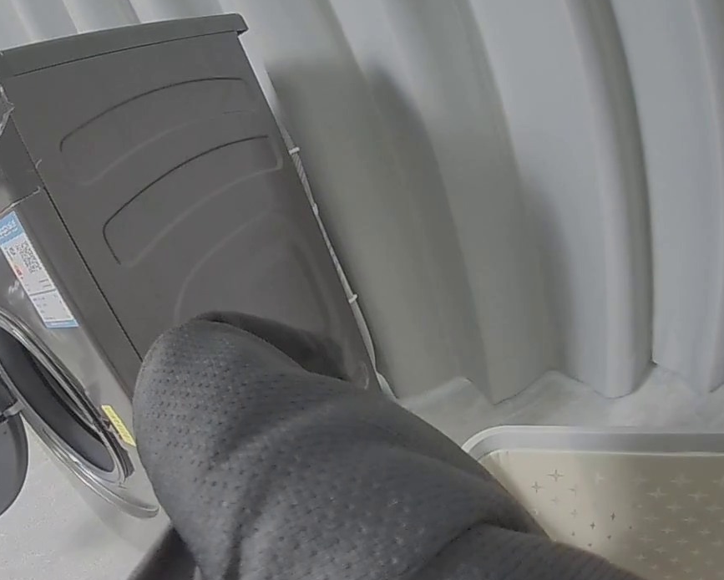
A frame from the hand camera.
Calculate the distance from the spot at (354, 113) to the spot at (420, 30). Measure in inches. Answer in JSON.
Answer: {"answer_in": 7.6}
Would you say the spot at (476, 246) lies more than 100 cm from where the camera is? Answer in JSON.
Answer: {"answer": false}
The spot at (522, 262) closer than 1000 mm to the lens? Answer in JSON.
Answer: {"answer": true}
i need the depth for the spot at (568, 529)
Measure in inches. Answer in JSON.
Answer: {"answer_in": 17.8}
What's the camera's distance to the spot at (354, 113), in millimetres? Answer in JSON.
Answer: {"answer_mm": 743}
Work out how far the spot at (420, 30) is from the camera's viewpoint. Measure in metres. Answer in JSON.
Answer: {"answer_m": 0.601}
